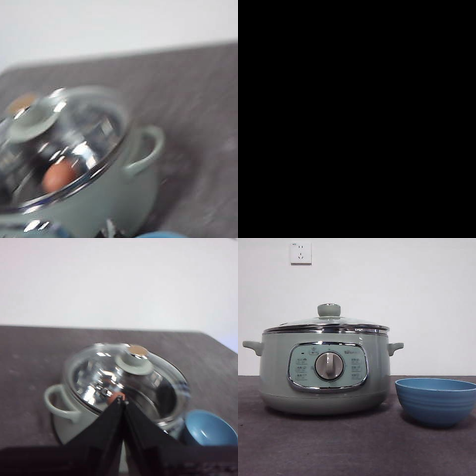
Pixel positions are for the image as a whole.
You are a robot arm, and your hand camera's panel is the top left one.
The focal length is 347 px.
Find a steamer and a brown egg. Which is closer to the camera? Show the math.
Steamer: pixel (90, 196), depth ~ 36.9 cm
Brown egg: pixel (62, 175), depth ~ 47.4 cm
Compare the depths: 36.9 < 47.4
Closer to the camera: steamer
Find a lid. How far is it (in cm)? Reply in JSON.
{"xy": [46, 145], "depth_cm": 53.2}
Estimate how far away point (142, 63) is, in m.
0.810
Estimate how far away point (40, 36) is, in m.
0.951
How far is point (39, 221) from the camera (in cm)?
36.7
